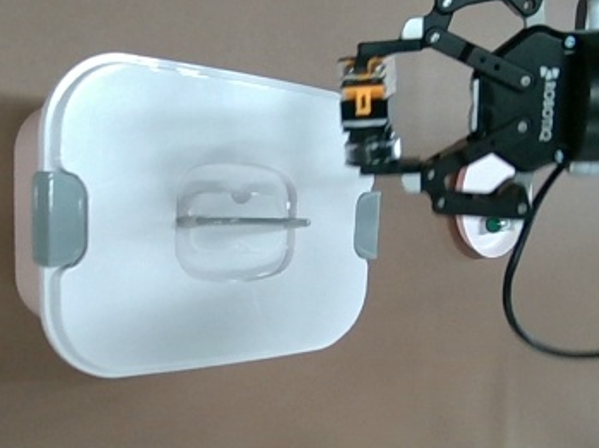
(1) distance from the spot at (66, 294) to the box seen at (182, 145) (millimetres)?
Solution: 145 mm
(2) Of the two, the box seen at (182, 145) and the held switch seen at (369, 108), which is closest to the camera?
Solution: The held switch
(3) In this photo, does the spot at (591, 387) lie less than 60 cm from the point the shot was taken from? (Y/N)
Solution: N
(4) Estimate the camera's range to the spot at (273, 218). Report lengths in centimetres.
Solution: 56.9 cm
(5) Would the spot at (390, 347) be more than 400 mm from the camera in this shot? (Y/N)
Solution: Y
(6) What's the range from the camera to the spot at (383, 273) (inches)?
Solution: 35.7 in
